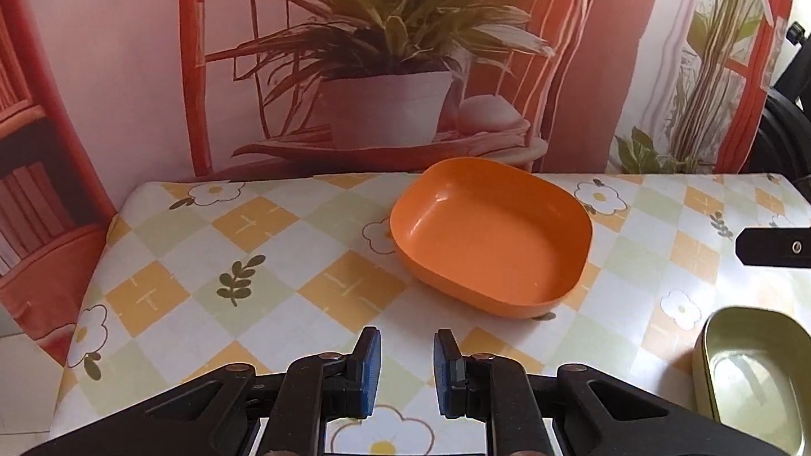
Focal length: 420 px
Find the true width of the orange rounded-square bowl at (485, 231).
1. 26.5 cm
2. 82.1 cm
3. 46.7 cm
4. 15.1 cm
4. 15.1 cm
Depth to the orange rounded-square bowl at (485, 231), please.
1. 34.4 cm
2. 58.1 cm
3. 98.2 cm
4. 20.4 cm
1. 34.4 cm
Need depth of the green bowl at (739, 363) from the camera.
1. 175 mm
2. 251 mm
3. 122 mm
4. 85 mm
2. 251 mm
